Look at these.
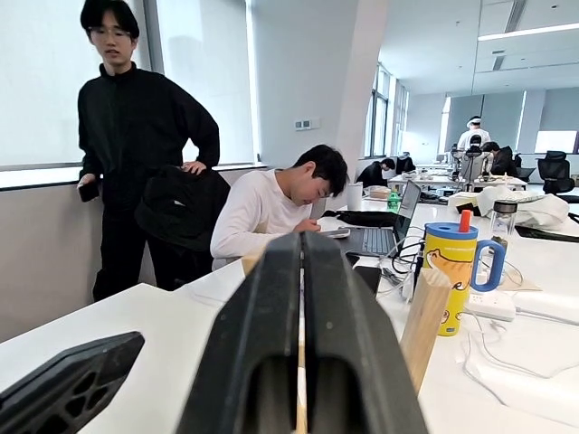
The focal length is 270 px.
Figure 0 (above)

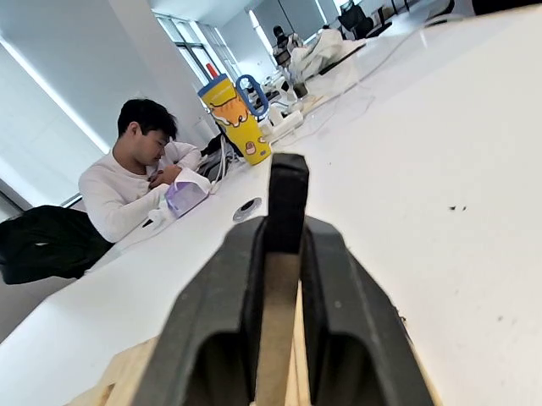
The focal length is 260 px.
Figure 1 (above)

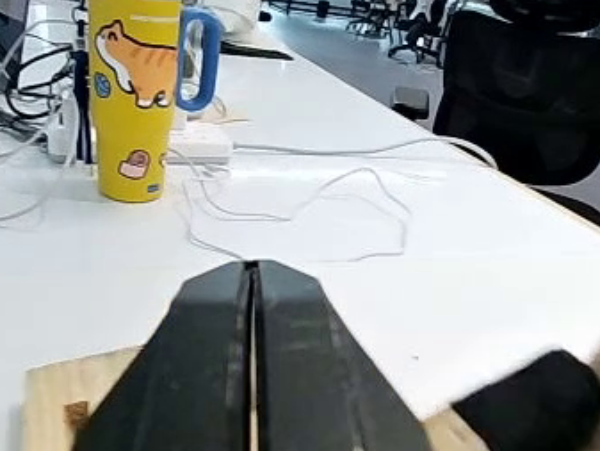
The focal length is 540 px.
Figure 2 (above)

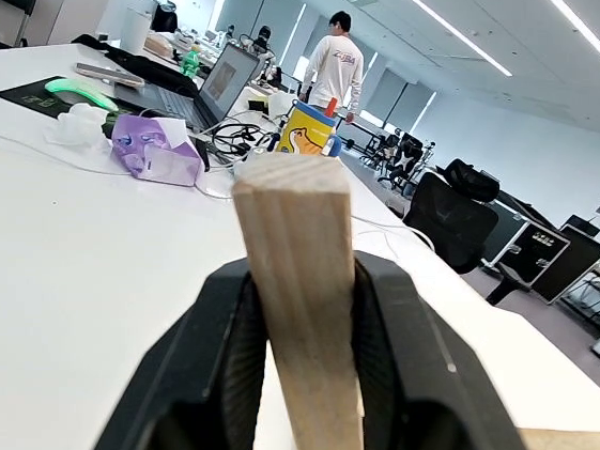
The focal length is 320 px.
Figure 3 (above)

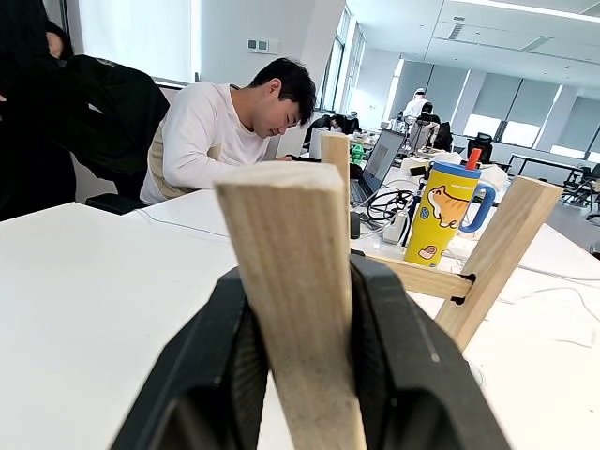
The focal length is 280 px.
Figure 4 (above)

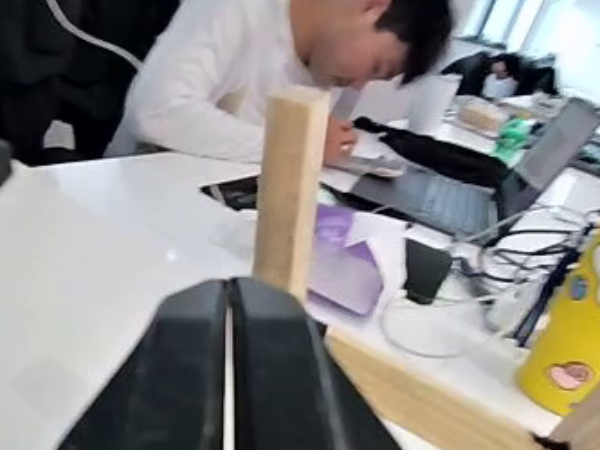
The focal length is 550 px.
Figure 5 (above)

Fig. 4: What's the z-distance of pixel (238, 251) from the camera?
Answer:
6.3 centimeters.
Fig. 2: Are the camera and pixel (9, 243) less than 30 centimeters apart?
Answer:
No.
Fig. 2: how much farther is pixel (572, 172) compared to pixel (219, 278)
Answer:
153.9 centimeters.
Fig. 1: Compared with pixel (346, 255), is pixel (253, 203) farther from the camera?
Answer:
Yes.
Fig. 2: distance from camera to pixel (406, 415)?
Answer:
6.4 centimeters.
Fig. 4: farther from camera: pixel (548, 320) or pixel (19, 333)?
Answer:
Pixel (548, 320).
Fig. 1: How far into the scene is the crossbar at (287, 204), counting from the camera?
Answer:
8.2 centimeters.
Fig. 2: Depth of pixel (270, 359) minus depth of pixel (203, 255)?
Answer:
-40.2 centimeters.
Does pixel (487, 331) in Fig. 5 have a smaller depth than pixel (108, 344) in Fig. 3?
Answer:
No.
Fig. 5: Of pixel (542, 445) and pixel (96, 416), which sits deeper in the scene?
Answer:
Pixel (542, 445).
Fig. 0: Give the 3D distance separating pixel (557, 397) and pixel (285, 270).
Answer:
54.7 centimeters.
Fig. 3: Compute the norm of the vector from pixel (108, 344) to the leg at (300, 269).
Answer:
23.0 centimeters.
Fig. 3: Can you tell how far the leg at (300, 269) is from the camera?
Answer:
7.3 centimeters.
